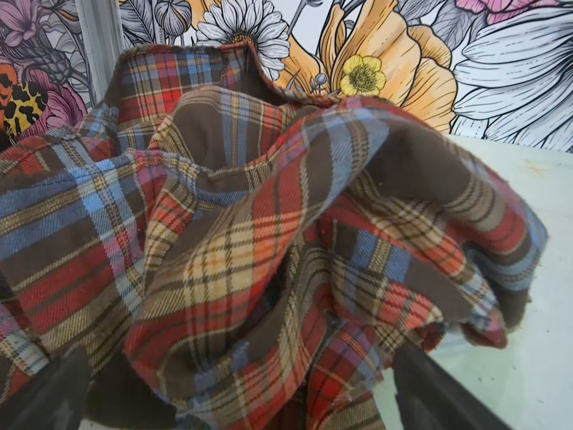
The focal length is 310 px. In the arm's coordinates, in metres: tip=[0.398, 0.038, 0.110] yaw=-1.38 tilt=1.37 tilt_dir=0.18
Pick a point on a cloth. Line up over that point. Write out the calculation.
Cloth: at (242, 234)
Going straight down, the gripper lands at: (233, 407)
Gap right in the image ≈ -0.001 m
Gap up in the image ≈ 0.029 m
Image right, in the arm's axes = (cos(yaw), sin(yaw)) = (cos(-1.38), sin(-1.38)) = (0.190, -0.982)
Image up, in the arm's axes = (-sin(yaw), cos(yaw)) = (0.982, 0.190)
Move = gap right × image right + gap up × image up = -0.001 × (0.190, -0.982) + 0.029 × (0.982, 0.190) = (0.028, 0.006) m
New position = tip + move = (0.398, 0.038) + (0.028, 0.006) = (0.426, 0.044) m
Distance to move = √(0.028² + 0.006²) = 0.029 m
Lined up already (within 0.02 m)? 0.029 ≥ 0.02, so no
